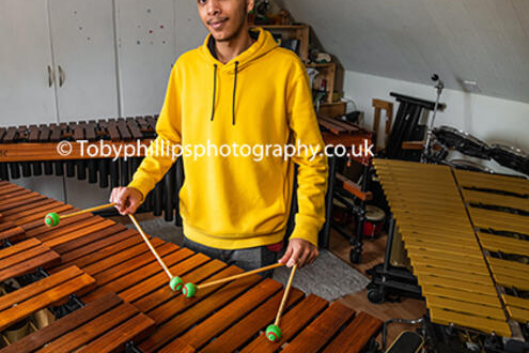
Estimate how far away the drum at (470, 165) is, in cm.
281.9
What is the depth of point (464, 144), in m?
2.756
